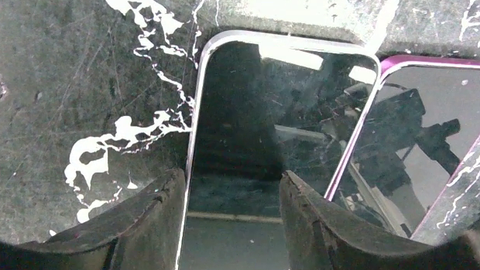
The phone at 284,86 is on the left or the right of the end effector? right
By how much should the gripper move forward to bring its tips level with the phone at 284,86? 0.6 inches
